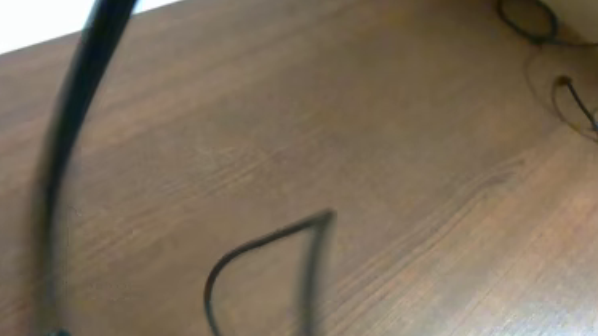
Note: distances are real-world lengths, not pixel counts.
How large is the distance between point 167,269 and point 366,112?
0.31 metres

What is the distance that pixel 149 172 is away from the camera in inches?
20.04

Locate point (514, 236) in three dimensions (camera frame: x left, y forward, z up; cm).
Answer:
(-24.6, 57.5, -7.8)

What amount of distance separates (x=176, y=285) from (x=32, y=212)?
13.8 cm

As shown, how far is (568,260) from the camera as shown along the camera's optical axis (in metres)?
0.57

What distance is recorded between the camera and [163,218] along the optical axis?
483 millimetres

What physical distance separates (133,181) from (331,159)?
207 millimetres

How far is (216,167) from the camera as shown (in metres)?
0.53

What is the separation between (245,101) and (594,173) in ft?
1.56

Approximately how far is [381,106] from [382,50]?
10.9 cm

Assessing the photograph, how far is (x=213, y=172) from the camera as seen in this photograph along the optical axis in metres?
0.53

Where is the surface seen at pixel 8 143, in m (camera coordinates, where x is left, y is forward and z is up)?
(0.263, 0.491, 0.022)

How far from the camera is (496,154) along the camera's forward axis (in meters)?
0.65

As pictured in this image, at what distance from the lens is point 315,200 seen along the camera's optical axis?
536mm

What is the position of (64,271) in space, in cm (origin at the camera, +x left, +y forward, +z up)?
(18.9, 43.4, -8.4)

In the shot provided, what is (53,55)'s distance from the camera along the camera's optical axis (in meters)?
0.56

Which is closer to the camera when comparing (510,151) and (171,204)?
(171,204)

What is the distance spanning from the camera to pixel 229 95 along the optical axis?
59.2cm

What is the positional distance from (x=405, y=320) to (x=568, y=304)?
0.20 metres

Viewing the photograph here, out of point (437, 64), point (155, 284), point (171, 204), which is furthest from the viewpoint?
point (437, 64)

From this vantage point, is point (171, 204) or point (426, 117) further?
point (426, 117)

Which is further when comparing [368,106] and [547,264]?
[368,106]

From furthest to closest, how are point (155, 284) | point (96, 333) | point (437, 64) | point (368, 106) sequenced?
1. point (437, 64)
2. point (368, 106)
3. point (155, 284)
4. point (96, 333)
